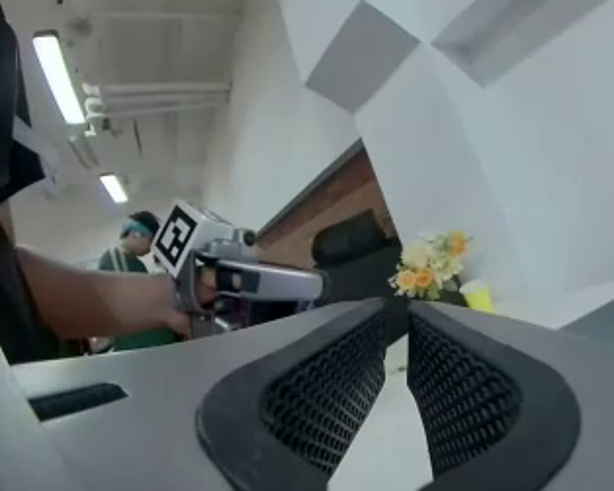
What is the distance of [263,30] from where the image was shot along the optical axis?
5.421 ft

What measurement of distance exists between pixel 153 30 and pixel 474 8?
8.660 ft

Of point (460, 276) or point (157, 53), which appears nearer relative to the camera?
point (460, 276)

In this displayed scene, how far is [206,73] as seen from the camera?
8.595 feet

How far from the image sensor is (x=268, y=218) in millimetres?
2357

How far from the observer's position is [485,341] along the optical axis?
76mm

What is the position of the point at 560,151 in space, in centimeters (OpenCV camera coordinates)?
(62.1, -20.0, 52.7)

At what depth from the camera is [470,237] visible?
0.698 m

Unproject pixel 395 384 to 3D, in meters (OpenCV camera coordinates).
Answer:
(0.154, 0.273, 0.555)

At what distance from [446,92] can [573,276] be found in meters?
0.624

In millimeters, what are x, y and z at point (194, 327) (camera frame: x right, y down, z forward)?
(-119, 89, 329)

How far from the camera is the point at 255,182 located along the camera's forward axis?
2446 millimetres

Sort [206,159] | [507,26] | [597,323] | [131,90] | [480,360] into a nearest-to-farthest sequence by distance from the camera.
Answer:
1. [480,360]
2. [597,323]
3. [507,26]
4. [131,90]
5. [206,159]

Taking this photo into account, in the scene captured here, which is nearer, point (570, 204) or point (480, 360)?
point (480, 360)

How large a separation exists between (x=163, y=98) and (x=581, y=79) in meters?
2.998

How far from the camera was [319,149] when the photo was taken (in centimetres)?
139.0

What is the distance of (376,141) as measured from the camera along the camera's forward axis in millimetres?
911

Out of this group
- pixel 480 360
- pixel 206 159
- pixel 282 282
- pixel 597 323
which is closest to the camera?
pixel 480 360

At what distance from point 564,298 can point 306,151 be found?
133.0cm

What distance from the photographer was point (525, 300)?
0.585 meters

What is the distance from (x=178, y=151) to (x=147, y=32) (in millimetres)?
2074

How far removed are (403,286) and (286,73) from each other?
1.405 m

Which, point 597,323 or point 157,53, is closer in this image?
point 597,323
